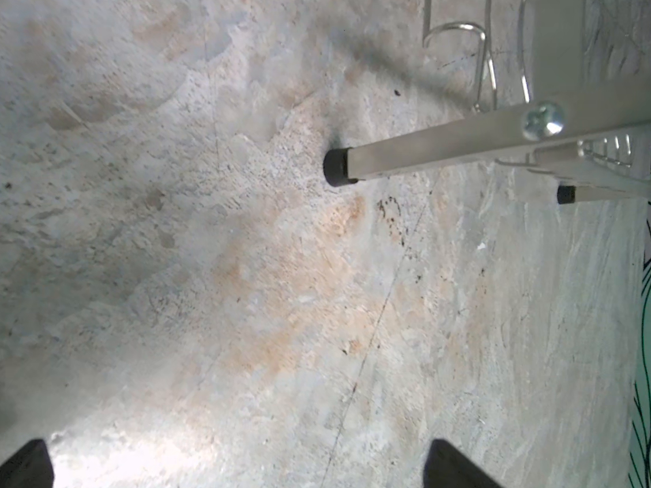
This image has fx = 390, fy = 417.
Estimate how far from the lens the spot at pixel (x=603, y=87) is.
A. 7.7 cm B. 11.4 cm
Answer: B.
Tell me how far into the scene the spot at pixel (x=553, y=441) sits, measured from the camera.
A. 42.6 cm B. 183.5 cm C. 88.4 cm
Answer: A.
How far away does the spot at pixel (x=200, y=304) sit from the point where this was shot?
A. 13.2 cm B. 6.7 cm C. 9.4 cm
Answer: A.
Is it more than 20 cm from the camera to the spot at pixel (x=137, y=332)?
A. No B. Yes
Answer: A.
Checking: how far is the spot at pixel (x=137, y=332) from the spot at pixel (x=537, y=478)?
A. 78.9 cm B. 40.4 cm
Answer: B.
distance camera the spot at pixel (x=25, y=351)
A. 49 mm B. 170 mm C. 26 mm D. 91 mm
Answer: D.
